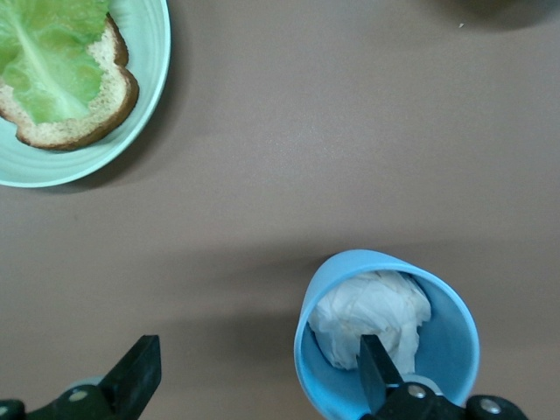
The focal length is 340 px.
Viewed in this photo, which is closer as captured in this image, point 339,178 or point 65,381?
point 339,178

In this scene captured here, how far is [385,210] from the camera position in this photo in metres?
0.244

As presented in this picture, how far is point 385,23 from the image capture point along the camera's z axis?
23.7 centimetres

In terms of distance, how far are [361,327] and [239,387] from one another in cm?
12.3

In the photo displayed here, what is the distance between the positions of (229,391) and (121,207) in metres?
0.162

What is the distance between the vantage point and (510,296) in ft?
0.795

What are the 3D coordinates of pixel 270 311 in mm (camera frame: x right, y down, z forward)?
(-9, 73, 253)

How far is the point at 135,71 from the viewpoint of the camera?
0.795 feet

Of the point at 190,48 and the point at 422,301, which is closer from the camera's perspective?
the point at 422,301

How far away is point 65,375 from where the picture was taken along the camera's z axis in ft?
0.868

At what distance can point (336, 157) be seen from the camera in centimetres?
24.4

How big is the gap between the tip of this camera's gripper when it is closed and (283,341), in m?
0.096

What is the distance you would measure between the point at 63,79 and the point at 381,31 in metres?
0.213

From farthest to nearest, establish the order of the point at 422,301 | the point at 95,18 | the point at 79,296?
the point at 79,296, the point at 95,18, the point at 422,301

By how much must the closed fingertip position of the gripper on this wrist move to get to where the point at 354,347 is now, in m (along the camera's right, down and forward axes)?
(0.051, 0.014, 0.027)

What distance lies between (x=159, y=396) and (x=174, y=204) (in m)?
0.150

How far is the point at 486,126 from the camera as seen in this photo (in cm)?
23.7

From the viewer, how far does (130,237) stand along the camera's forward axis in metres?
0.256

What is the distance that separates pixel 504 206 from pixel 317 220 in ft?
0.438

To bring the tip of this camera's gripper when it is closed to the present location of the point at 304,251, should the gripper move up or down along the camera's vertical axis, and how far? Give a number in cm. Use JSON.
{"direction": "up", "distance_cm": 3.5}

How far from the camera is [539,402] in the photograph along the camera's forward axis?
0.805 ft

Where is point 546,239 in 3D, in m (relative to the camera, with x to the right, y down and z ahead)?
(0.188, 0.018, 0.239)

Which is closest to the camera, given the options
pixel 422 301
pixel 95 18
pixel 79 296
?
pixel 422 301

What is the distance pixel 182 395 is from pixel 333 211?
0.600ft

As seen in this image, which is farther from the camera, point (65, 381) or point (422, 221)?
point (65, 381)

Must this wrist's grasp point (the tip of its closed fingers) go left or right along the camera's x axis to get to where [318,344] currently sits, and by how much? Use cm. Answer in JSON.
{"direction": "right", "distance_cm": 3.1}

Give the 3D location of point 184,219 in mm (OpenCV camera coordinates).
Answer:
(-73, 4, 253)
